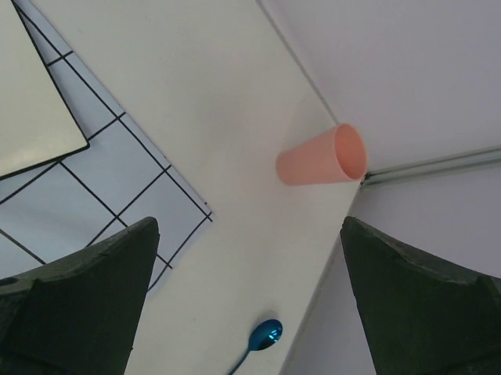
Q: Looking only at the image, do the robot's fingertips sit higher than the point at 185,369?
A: Yes.
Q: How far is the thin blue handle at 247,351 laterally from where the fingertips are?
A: 0.2 inches left.
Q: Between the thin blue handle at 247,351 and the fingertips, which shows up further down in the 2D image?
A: The thin blue handle at 247,351.
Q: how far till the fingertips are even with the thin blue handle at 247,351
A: ~0.3 inches.
